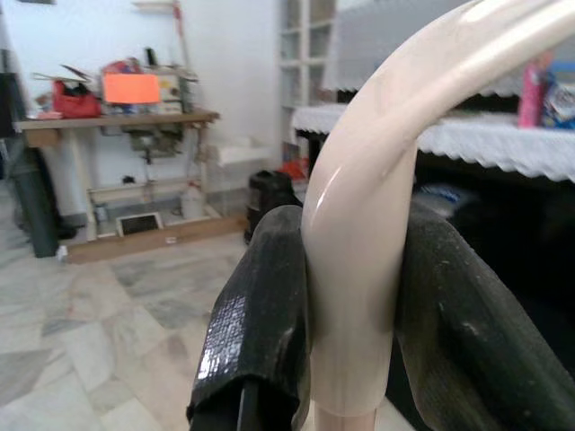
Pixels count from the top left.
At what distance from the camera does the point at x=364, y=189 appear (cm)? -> 6.3
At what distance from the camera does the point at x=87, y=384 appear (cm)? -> 110.7
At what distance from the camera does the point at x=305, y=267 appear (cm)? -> 7.2
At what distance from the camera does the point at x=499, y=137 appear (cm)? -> 109.8
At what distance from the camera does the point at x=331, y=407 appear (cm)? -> 9.5
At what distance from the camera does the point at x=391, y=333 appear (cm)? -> 8.8
